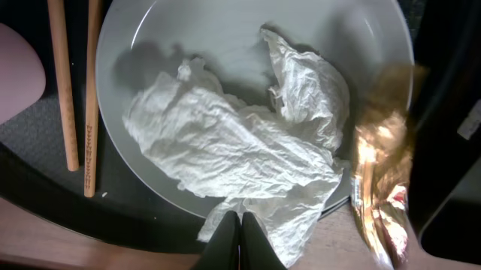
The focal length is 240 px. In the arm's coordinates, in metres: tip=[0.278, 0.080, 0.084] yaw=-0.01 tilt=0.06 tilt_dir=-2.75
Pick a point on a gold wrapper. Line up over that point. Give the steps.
Gold wrapper: pixel (379, 196)
Going straight down, the gripper lands at: (244, 152)
Gap right in the image ~ 0.092 m
Gap up in the image ~ -0.037 m
Image right, in the arm's axes = (cos(yaw), sin(yaw)) = (cos(-0.01), sin(-0.01)) = (1.000, -0.010)
Image up, in the arm's axes = (-sin(yaw), cos(yaw)) = (0.010, 1.000)
Move = gap right * image right + gap up * image up = 0.092 * (1.000, -0.010) + (-0.037) * (0.010, 1.000) = (0.092, -0.038) m
Target = tip + move = (0.278, 0.080) + (0.092, -0.038) = (0.370, 0.042) m
Distance to move = sqrt(0.092**2 + (-0.038)**2) = 0.100 m
Lined up before the move (within 0.02 m)? 0.100 >= 0.02, so no
